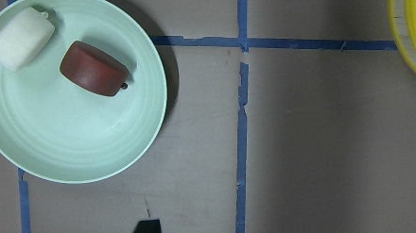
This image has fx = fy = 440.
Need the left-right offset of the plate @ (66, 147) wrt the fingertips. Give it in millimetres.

224mm to the left, approximately.

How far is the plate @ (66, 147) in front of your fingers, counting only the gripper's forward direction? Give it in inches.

That'd be 12.3in.

